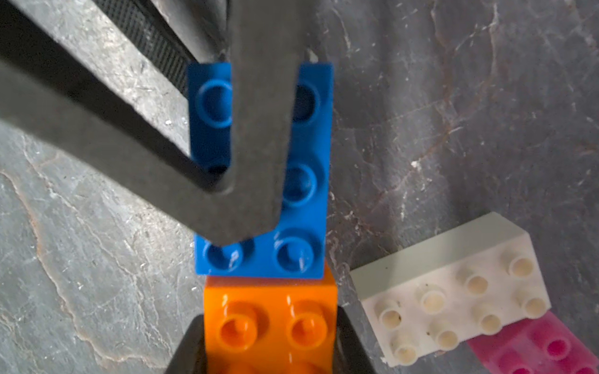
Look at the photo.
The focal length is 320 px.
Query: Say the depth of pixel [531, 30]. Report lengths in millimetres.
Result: 124
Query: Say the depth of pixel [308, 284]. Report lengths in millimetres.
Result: 80
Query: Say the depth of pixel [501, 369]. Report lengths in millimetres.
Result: 144
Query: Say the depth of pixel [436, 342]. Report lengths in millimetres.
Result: 137
